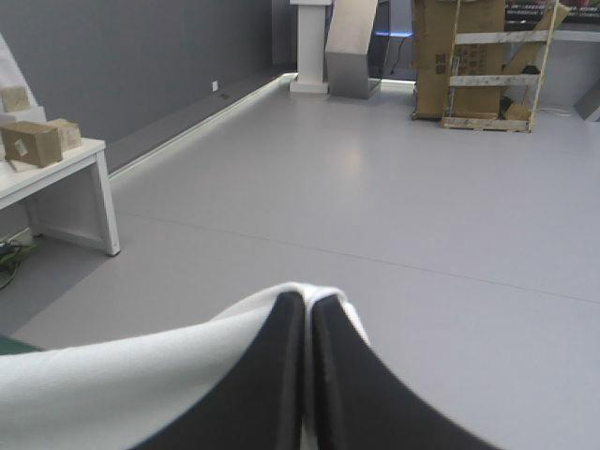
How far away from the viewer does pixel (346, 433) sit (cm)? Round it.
The camera sees pixel (346, 433) at a depth of 6cm.
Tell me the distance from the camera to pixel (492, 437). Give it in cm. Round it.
The picture puts pixel (492, 437) at a depth of 136cm.
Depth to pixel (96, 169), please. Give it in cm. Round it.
The distance from the camera to pixel (96, 169) is 214cm.
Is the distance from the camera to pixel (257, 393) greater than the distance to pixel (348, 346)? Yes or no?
no
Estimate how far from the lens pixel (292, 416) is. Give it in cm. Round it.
From the viewpoint of this photo, pixel (292, 416) is 7cm away.
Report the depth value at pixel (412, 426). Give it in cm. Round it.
The distance from the camera to pixel (412, 426) comes out to 7cm.
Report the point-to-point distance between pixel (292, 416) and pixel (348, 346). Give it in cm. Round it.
In the real scene, pixel (292, 416) and pixel (348, 346) are separated by 3cm, point to point.
